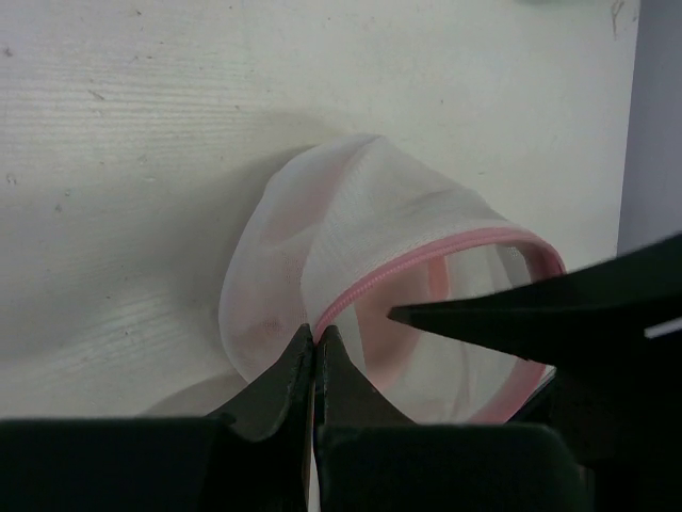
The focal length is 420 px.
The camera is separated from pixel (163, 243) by 19.8 cm.
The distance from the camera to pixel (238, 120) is 21.4 cm.
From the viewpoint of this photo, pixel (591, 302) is 13.2 cm away.
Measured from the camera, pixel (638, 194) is 65.3 cm away.
